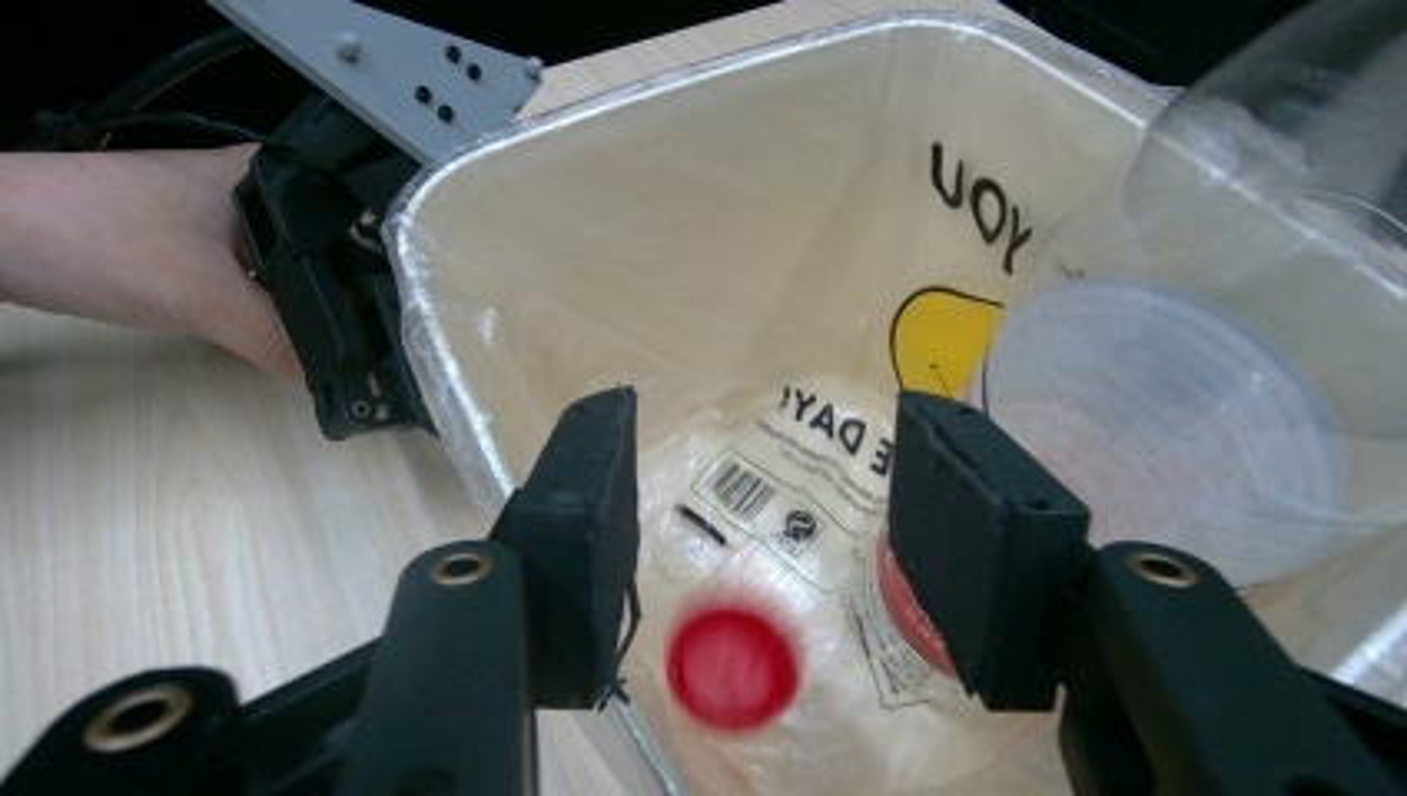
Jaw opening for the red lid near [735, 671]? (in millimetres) around 40 millimetres
